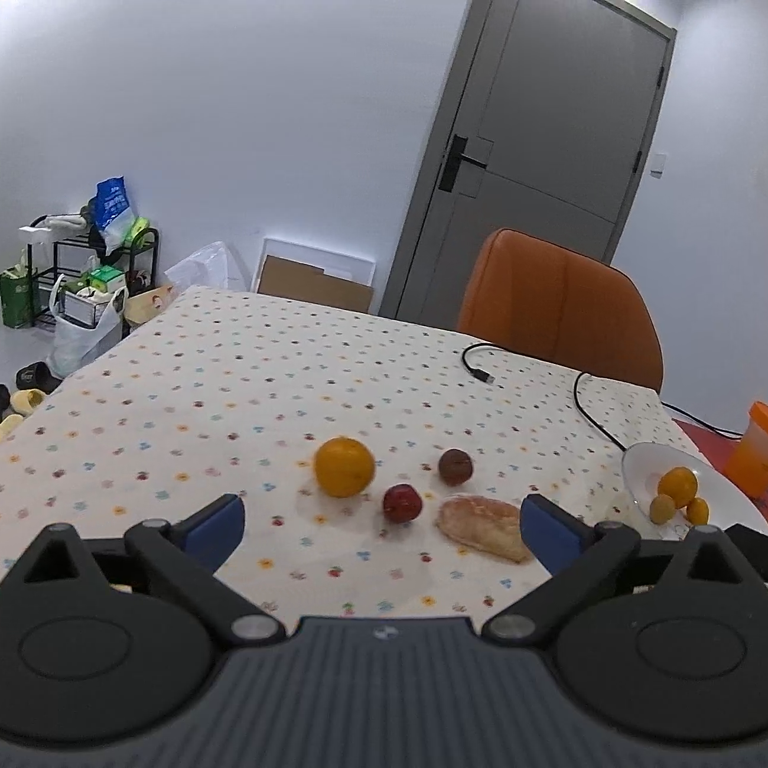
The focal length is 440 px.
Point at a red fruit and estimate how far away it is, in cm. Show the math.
Location: (402, 504)
Edges: (382, 504), (423, 504)
Apparent size = 423 − 382 = 41 px
True size ≈ 2.5 cm
Distance from the camera = focal length × true size / apparent size = 440 × 2.5 / 41 = 26.8 cm
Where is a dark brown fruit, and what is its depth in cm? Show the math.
Location: (455, 465)
Edges: (441, 481), (468, 455)
Apparent size = √((468 − 441)² + (481 − 455)²) = 37 px
True size ≈ 2.7 cm
Distance from the camera = focal length × true size / apparent size = 440 × 2.7 / 37 = 32.1 cm
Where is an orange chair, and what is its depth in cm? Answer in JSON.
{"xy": [560, 311], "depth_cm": 74.0}
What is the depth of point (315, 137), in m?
1.45
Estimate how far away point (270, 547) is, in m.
0.23
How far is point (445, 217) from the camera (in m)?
1.60
